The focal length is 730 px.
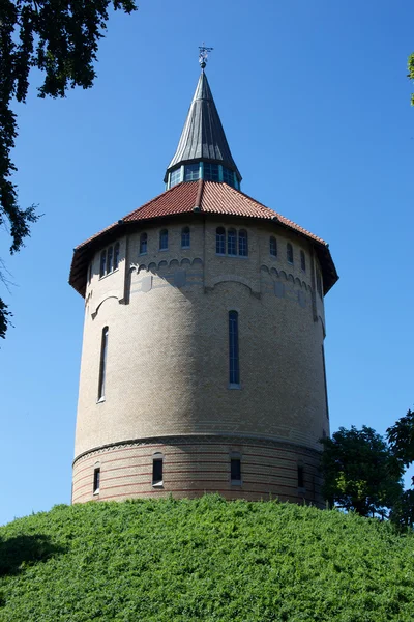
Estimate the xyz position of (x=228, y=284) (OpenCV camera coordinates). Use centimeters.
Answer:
(85, -106, 2931)

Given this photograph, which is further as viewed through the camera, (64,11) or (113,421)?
(113,421)

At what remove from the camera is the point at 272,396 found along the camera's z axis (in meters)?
28.3

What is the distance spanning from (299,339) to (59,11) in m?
17.5

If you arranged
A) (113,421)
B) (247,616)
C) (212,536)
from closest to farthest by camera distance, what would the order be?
(247,616)
(212,536)
(113,421)

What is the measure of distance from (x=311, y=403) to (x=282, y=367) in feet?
7.06

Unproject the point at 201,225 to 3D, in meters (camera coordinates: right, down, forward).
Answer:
(-0.23, -3.50, 30.02)

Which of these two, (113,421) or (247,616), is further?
(113,421)

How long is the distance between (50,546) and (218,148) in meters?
22.5

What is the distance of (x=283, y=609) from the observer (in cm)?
1669

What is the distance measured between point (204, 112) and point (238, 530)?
975 inches

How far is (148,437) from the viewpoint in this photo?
27.0m

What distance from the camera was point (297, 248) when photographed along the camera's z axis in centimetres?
3197

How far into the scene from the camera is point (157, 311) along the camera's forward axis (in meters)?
29.1

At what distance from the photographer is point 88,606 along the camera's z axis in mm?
17375

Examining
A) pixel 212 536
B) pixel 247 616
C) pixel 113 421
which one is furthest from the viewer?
pixel 113 421

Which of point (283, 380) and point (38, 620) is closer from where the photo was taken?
point (38, 620)

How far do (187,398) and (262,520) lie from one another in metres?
6.53

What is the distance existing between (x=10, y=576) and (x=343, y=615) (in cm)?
910

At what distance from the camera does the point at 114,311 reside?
30516mm

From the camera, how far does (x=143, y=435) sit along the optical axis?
89.2ft

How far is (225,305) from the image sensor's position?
29.0 metres

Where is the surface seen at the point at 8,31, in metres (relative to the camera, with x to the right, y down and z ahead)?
(-4.52, -6.35, 16.69)
